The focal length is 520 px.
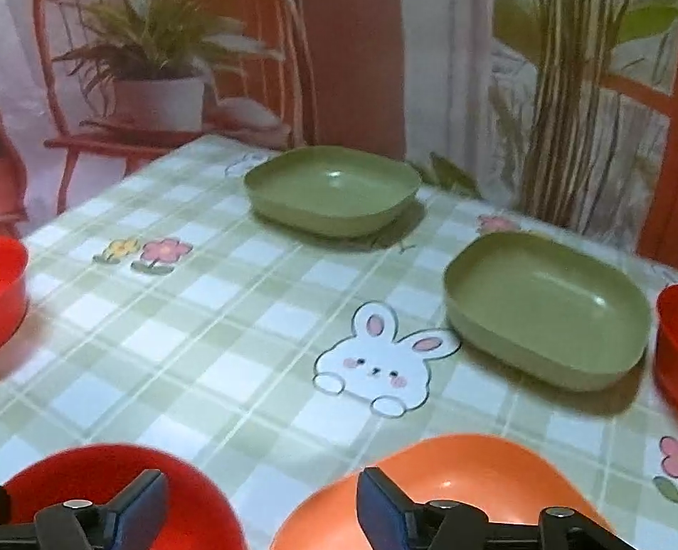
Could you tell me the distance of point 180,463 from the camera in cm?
19.3

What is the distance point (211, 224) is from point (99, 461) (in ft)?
0.961

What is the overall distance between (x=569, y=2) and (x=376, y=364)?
38.6 centimetres

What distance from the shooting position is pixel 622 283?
1.204ft

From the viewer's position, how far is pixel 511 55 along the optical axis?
48.4cm

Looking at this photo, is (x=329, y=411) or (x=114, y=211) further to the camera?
(x=114, y=211)

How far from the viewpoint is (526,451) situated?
23.0 centimetres

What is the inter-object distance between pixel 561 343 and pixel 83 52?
2.260ft

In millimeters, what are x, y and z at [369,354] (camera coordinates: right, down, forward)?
(19, 49, 329)

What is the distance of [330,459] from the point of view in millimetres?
261

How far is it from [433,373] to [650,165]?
34.8 cm

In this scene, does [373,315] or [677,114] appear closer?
[373,315]

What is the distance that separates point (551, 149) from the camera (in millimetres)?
522

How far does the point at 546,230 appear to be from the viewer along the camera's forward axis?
498mm

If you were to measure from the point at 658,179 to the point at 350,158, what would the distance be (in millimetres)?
322

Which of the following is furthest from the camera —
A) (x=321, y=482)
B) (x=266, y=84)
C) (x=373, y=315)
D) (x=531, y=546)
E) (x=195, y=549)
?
(x=266, y=84)

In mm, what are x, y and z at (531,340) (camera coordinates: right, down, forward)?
(130, 40, 341)

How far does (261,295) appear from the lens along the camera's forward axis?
0.378 metres

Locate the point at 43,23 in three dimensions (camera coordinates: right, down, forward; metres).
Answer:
(-0.401, -0.381, 0.618)

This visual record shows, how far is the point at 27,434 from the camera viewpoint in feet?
0.844

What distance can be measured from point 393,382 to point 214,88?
1.601ft

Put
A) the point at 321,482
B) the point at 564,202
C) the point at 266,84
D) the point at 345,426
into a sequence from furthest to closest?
the point at 266,84, the point at 564,202, the point at 345,426, the point at 321,482

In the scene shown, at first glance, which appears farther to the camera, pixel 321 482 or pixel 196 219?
pixel 196 219
